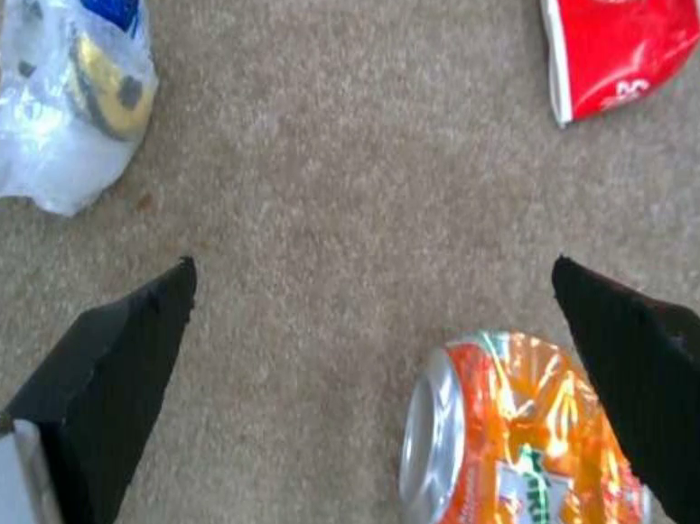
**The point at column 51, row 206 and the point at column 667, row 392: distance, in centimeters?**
26.3 cm

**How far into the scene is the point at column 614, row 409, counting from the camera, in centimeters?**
10.1 cm

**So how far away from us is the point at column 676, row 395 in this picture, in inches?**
3.3 in

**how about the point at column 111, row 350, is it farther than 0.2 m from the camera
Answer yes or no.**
no

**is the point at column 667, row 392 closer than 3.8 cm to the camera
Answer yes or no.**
no

